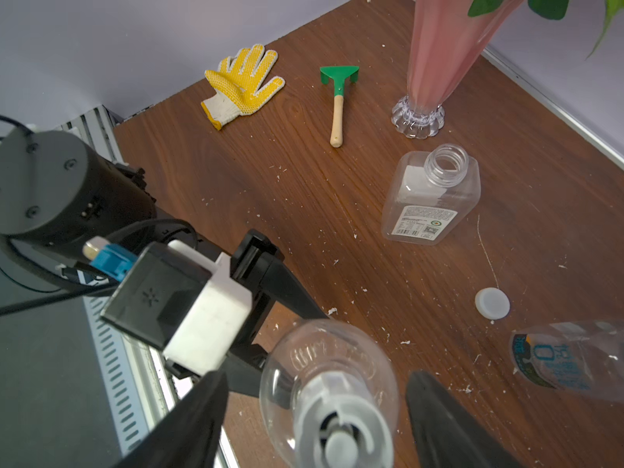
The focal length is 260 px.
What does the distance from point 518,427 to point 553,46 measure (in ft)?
1.840

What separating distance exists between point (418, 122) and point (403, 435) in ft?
1.469

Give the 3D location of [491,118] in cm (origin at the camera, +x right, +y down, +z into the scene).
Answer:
(32.9, -19.8, 49.3)

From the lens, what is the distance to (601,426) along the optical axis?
0.325 meters

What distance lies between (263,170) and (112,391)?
1.260 feet

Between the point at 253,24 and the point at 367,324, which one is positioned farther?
the point at 253,24

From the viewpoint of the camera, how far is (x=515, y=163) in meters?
0.459

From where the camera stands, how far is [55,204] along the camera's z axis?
0.127 m

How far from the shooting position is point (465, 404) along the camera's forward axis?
338 millimetres

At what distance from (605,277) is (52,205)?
0.613 meters

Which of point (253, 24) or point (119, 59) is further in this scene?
point (253, 24)

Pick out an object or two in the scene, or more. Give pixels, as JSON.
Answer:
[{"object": "nozzle cap", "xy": [343, 429]}]

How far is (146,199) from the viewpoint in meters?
0.176

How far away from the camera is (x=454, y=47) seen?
0.333m

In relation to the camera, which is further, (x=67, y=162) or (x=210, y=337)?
(x=67, y=162)

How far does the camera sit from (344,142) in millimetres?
486

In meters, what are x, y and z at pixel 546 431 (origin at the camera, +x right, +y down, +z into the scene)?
(0.285, 0.225, 0.325)

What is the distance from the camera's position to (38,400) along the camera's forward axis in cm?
35.7
